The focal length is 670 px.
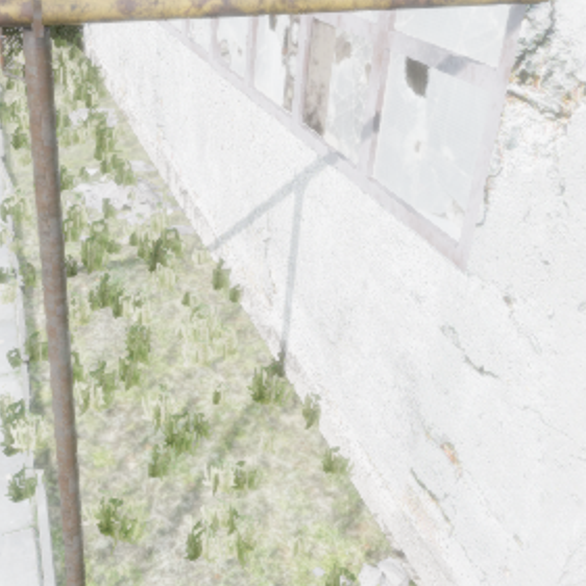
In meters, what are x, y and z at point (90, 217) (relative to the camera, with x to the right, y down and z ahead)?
(-3.24, -1.20, 10.23)

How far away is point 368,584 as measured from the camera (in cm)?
581

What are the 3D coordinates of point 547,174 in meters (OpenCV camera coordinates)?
(1.32, -0.67, 3.82)

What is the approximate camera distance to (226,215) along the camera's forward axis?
8.77m

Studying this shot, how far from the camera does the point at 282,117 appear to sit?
676cm

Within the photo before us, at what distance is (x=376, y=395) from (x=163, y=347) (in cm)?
289

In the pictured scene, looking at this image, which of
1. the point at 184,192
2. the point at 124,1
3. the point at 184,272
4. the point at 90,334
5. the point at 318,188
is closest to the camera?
the point at 124,1

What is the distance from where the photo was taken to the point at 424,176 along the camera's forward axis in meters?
12.5

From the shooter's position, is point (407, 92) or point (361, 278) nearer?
point (361, 278)

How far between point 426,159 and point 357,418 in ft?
26.3

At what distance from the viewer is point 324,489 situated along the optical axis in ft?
21.6

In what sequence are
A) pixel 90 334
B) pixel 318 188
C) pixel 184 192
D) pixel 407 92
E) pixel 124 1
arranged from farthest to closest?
pixel 407 92, pixel 184 192, pixel 90 334, pixel 318 188, pixel 124 1

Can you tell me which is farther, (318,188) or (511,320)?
(318,188)

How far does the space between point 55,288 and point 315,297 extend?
3725 mm

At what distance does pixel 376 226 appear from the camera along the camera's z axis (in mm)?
5461

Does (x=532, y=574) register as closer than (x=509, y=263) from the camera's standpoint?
No

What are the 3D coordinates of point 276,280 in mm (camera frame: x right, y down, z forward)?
(-227, -176, 7551)

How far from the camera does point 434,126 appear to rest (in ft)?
17.8

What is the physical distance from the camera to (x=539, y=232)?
3.97 metres

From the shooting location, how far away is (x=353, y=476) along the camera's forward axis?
261 inches

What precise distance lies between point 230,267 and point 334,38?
3934 mm

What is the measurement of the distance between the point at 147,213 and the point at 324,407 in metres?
4.98

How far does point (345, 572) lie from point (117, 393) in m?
2.95
